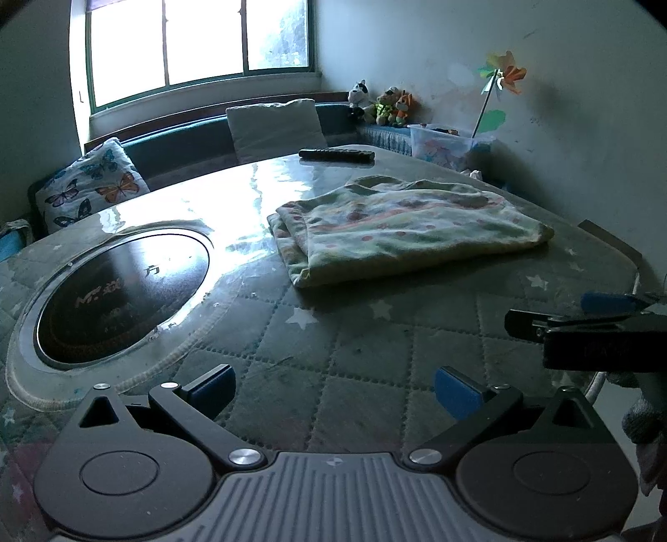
point (x=226, y=131) camera distance:
166.5 cm
dist the round inset cooktop seen at (x=121, y=300) to point (x=411, y=134):
173.3 cm
the round inset cooktop seen at (x=121, y=300) z distance from camera:
25.8 cm
point (x=383, y=301) z distance from camera:
24.8 cm
farther of point (x=411, y=517) and point (x=435, y=47):
point (x=435, y=47)
point (x=486, y=64) camera depth:
110.8 cm
point (x=411, y=134) depth value:
158.3 cm
est. distance point (x=435, y=47) to point (x=504, y=340):
202.0 cm
